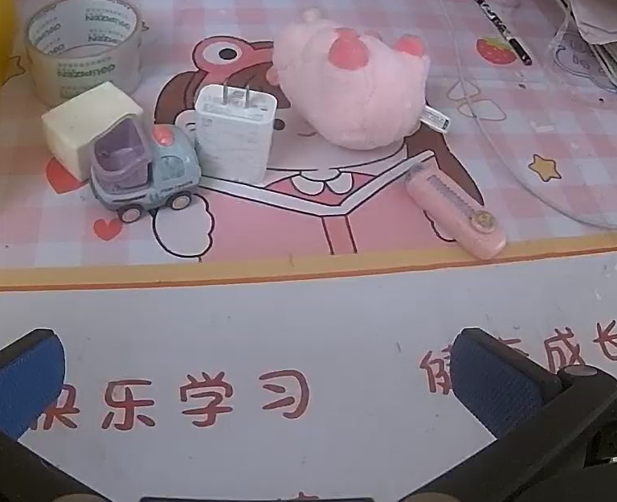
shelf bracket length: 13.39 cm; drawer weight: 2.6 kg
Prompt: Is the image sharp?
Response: Fairly soft and slightly grainy

Prompt: Please determine how far apart the truck near 146,171 and point 300,310 are. Measure in centimeters. Leave out the unit.
Response: 11.1

Prompt: what's the real distance point 394,281 to point 386,348
Measure in centimeters. Leave out the unit.
Response: 4.3

Prompt: In this picture, how far from the camera is point 112,149? Measure in centimeters. Leave out the unit.
Response: 31.1

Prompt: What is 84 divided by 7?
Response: 12

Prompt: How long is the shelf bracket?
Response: The shelf bracket is 13.39 cm long.

Prompt: What is the distance between the camera and the truck near 146,171? Measure in centimeters. Leave out the unit.
Response: 31.4

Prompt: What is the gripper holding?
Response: The gripper isn't holding anything.

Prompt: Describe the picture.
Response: An open gripper is over a cartoon-patterned table mat with a toy truck, a white charger, a roll of tape, a pink plush toy and a pink cutter on it.

